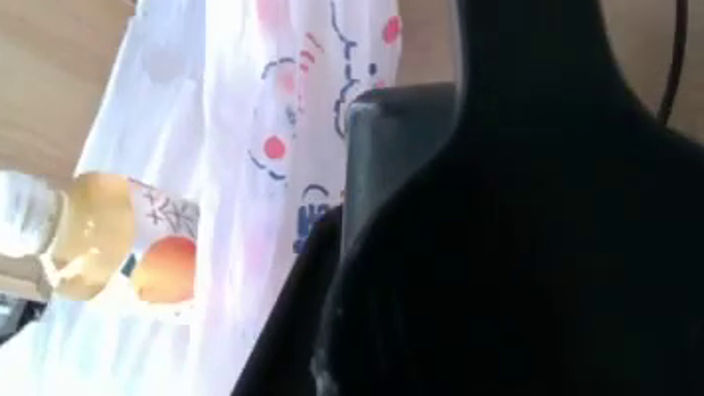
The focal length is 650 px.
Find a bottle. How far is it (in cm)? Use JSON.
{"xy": [107, 230], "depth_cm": 32.6}
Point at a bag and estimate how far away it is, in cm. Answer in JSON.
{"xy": [265, 36], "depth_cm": 33.7}
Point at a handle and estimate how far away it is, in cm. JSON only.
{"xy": [515, 30], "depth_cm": 5.7}
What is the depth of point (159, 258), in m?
0.339
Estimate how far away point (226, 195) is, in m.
0.316
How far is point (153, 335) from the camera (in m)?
0.442
